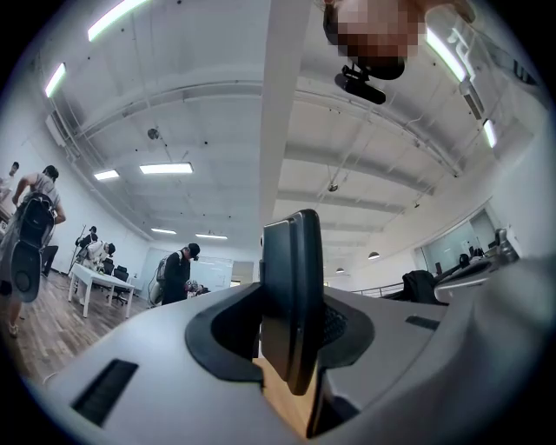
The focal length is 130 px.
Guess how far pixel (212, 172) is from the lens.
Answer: Estimated at 126.1 in.
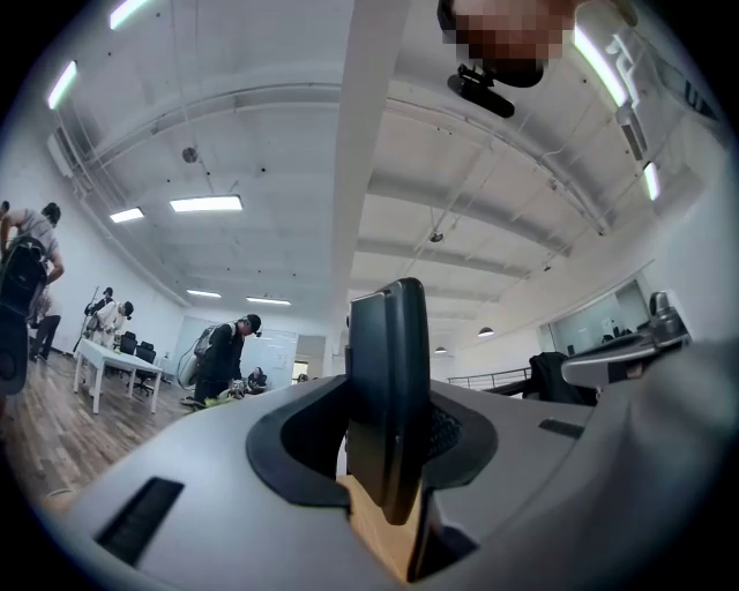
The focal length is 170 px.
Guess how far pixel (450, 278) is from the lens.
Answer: Estimated at 196.3 in.
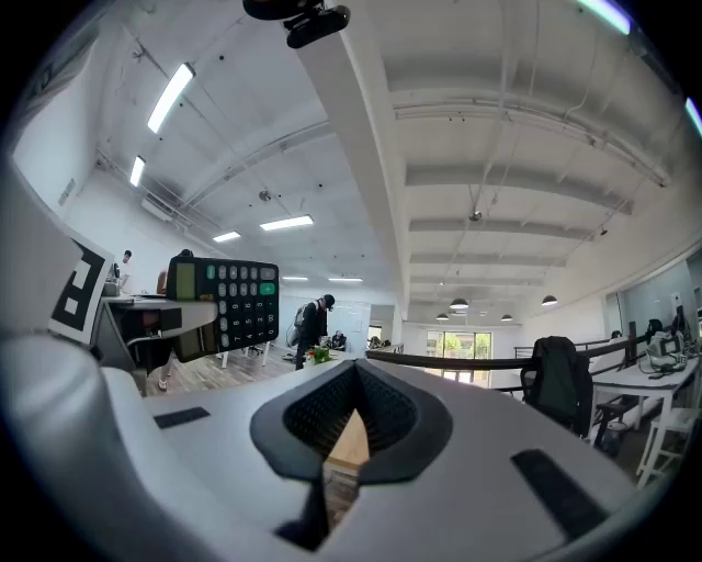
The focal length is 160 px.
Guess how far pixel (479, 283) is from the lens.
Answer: Estimated at 221.7 in.
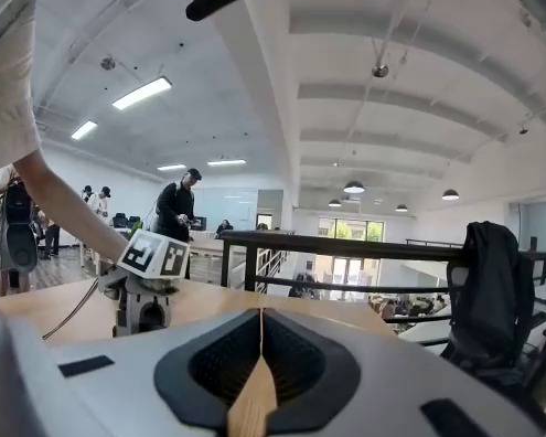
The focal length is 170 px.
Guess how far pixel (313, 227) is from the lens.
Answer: Estimated at 296.1 in.
